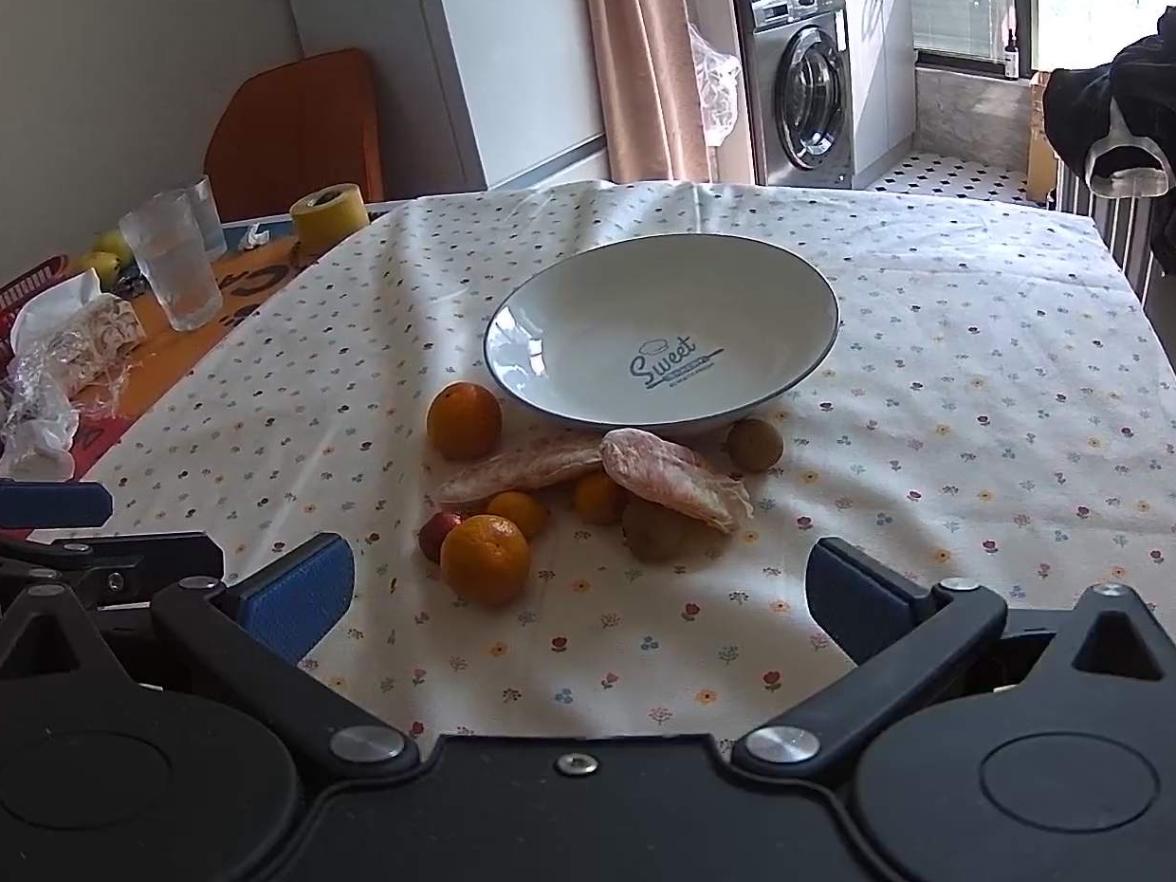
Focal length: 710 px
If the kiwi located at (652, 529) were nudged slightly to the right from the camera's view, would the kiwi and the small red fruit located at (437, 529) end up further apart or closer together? further apart
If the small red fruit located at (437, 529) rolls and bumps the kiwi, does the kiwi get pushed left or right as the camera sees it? right
